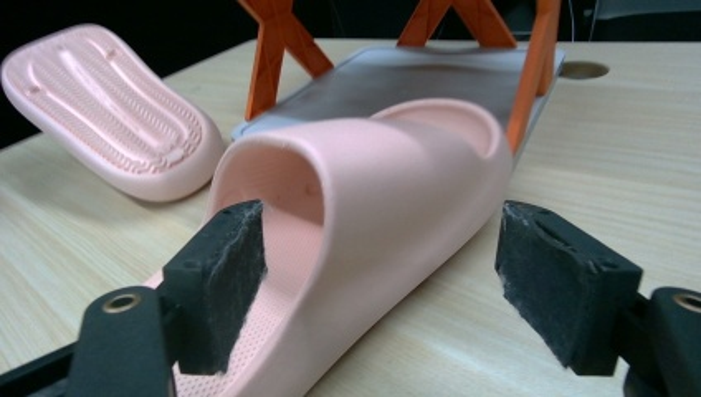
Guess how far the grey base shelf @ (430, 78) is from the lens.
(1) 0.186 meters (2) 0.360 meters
(2) 0.360 meters

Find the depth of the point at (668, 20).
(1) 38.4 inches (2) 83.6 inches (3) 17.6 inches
(1) 38.4 inches

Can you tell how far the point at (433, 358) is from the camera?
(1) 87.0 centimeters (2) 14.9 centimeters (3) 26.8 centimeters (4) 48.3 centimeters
(2) 14.9 centimeters

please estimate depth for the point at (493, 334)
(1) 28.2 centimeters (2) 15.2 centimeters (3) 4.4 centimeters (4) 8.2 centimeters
(2) 15.2 centimeters

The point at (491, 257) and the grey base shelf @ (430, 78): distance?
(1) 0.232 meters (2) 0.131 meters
(1) 0.232 meters

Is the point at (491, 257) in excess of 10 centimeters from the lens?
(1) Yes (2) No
(1) Yes

